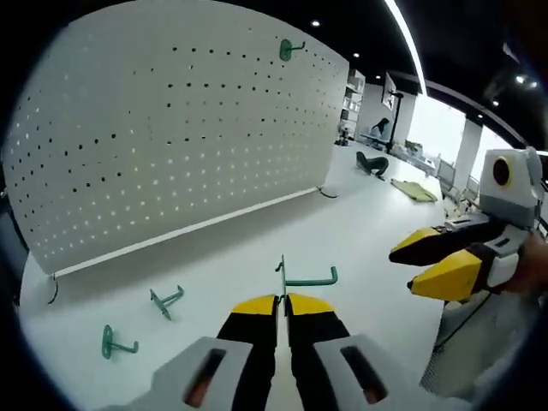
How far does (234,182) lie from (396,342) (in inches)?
14.08

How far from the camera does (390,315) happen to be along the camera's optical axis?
0.189 metres

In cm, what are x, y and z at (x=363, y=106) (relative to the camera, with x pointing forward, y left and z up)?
(412.8, -241.3, 292.0)

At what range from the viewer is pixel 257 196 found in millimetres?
361

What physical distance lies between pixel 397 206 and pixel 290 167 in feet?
1.277

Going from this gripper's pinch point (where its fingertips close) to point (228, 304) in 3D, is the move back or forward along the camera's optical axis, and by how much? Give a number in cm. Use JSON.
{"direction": "forward", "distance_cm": 6.7}

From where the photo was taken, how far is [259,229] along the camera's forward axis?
0.321 m

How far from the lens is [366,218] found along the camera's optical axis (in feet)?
1.338

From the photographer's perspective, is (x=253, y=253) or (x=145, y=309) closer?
(x=145, y=309)

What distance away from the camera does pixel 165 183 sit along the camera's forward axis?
22.2 cm

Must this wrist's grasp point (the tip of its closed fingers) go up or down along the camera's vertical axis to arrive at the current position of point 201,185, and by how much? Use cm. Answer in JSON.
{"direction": "up", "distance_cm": 8.9}

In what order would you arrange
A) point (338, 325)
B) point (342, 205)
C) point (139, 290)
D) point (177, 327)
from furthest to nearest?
point (342, 205) → point (139, 290) → point (177, 327) → point (338, 325)

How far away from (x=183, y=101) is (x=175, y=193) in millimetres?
133

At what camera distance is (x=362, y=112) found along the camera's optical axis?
413.5 cm

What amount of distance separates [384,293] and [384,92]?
194.6 cm

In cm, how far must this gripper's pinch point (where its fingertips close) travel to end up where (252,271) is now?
12.8

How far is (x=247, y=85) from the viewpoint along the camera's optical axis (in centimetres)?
22.4

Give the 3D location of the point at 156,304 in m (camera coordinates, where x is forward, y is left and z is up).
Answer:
(0.163, 0.151, -0.117)

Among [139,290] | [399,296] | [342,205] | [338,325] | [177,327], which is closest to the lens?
[338,325]

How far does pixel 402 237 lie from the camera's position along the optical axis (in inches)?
13.97

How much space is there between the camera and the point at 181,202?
0.832ft

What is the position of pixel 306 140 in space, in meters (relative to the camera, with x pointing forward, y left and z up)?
(0.376, -0.063, 0.151)

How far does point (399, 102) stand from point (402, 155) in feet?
4.785

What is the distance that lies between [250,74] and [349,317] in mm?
370

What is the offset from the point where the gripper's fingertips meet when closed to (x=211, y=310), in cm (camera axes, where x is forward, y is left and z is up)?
(5.5, 7.6, -6.8)

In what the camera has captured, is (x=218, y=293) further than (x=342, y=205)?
No

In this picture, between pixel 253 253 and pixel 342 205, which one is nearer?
pixel 253 253
